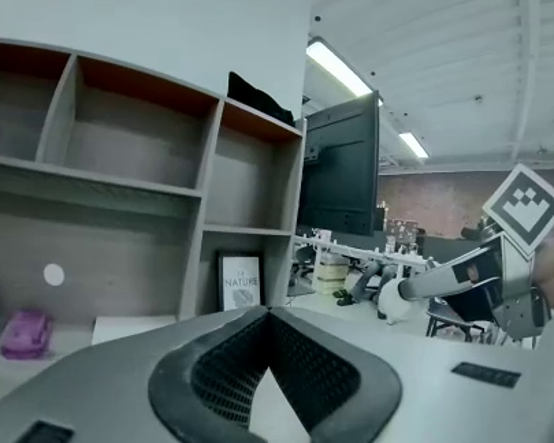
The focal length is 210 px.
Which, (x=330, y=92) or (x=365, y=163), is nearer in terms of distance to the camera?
(x=365, y=163)

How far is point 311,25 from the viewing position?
57.14 inches

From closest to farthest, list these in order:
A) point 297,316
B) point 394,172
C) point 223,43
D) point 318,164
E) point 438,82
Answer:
point 297,316, point 223,43, point 318,164, point 438,82, point 394,172

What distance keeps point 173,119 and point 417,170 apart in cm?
543.7

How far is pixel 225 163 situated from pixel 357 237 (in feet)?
7.57

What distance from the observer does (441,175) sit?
4029 mm

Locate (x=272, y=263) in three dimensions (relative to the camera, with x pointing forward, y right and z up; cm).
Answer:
(61.2, -1.2, -12.5)

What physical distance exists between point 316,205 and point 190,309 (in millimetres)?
841

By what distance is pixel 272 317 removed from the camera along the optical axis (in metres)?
0.10

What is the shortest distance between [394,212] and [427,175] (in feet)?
3.99

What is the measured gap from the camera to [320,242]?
2987mm

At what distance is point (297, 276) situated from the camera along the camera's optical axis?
3.85 meters

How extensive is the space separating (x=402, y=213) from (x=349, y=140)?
4.65 m

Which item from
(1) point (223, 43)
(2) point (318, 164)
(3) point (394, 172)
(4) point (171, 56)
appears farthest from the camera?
(3) point (394, 172)

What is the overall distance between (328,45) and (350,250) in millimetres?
2256

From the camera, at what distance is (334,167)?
3.323 ft

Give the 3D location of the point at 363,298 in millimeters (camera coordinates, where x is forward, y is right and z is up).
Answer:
(2834, 1254, -1145)

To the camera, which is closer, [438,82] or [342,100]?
[438,82]

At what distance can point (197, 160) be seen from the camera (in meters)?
0.45

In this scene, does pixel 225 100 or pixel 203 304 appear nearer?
pixel 225 100

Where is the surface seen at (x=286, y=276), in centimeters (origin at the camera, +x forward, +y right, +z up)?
(57.3, 2.7, -15.7)

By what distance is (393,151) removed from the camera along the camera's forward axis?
4.08 meters

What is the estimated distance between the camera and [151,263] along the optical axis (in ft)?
1.49
